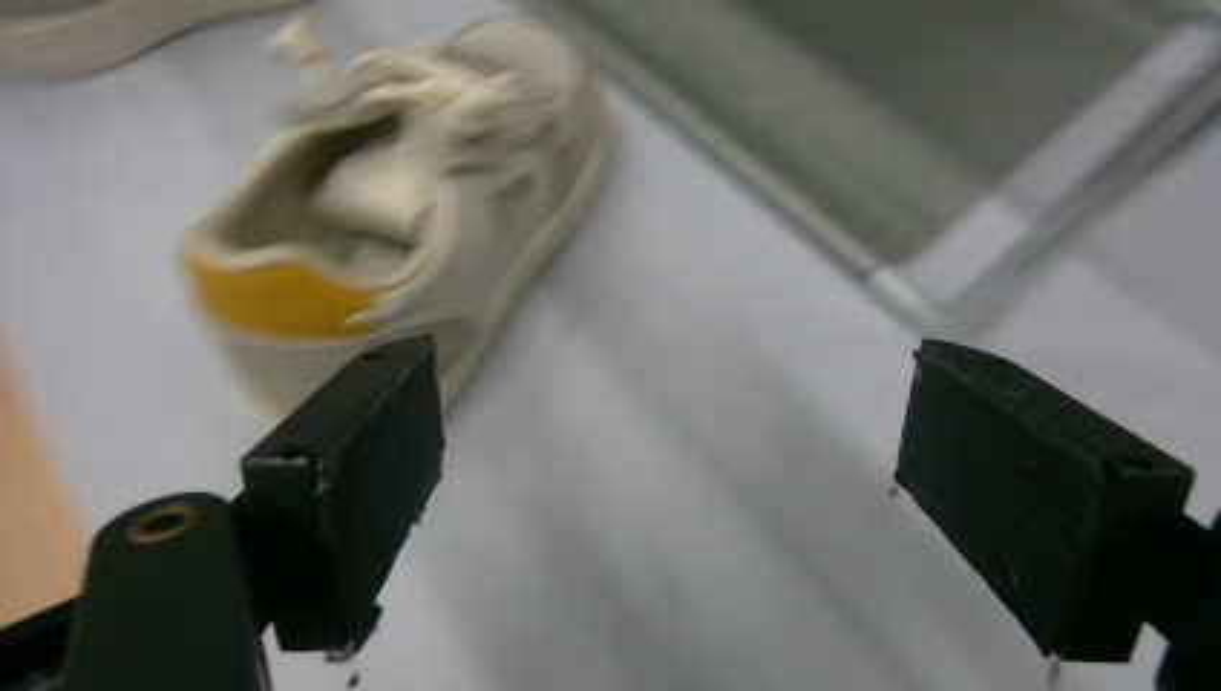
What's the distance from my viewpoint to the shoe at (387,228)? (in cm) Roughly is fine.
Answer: around 17 cm
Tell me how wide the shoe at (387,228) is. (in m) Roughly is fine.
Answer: around 0.07 m
